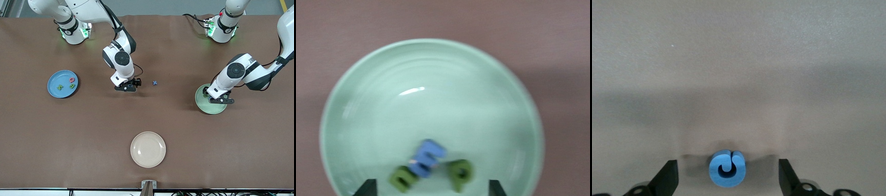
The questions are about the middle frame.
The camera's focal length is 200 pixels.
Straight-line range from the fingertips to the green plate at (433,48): 4.7 in.
